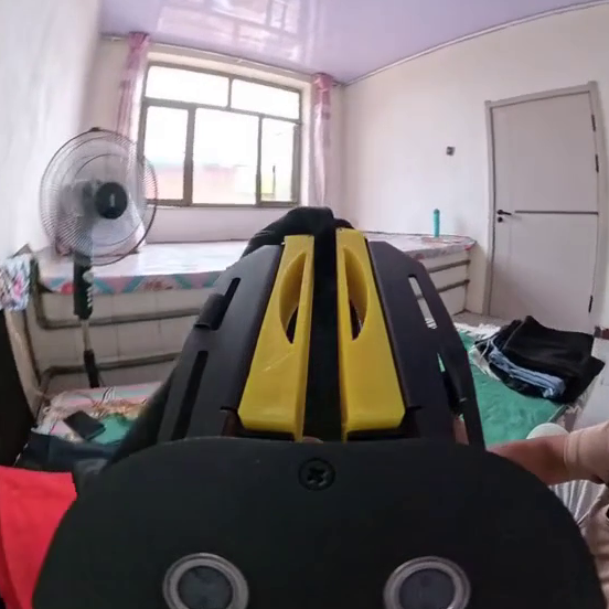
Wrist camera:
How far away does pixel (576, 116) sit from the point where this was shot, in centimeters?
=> 198.6cm
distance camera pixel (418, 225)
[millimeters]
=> 3984mm
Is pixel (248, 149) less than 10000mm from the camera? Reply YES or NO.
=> YES
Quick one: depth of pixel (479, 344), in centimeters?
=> 158.2cm
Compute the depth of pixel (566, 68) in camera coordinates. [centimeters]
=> 185.8cm
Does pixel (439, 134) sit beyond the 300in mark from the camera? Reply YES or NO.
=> NO
